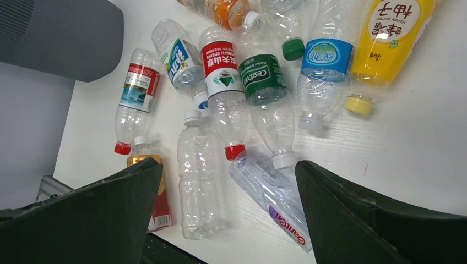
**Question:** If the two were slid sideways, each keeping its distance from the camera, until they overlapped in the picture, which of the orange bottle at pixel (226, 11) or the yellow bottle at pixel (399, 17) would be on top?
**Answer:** the yellow bottle

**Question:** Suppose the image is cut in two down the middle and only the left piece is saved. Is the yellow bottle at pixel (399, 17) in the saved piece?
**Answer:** no

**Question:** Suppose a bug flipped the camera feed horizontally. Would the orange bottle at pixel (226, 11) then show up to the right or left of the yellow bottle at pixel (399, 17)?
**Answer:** right

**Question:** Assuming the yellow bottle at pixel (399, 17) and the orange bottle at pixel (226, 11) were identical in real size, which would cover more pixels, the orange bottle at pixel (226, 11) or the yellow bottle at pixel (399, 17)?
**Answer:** the yellow bottle

